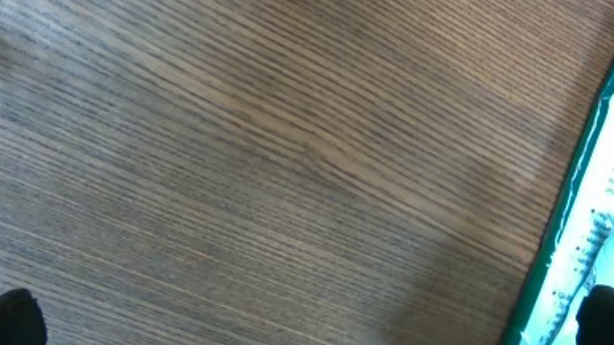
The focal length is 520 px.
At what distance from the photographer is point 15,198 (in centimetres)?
17.9

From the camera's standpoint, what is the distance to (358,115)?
0.191 metres

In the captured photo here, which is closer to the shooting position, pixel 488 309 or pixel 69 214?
pixel 69 214

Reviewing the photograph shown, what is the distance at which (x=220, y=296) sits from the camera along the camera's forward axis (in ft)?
0.631

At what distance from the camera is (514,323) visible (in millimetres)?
206

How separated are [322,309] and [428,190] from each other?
6.0 cm

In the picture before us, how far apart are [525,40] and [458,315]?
0.361 ft

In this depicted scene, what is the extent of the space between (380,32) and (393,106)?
0.028 m

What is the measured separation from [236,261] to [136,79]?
74 mm

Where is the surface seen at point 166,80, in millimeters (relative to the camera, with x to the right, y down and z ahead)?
(-49, -32, 180)

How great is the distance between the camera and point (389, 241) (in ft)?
0.651

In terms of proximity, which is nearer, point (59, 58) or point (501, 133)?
point (59, 58)

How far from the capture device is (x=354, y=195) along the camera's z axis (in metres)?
0.194

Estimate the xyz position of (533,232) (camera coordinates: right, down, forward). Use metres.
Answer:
(0.090, 0.023, 0.206)

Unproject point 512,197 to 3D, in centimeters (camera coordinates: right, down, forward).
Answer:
(8.1, 0.9, 20.3)

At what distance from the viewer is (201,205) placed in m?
0.187

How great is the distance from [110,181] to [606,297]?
0.502 feet

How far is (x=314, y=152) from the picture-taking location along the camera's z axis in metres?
0.190

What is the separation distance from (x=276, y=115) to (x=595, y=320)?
12.5 centimetres

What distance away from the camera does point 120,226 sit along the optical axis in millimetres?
184

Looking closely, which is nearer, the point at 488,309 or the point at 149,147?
the point at 149,147
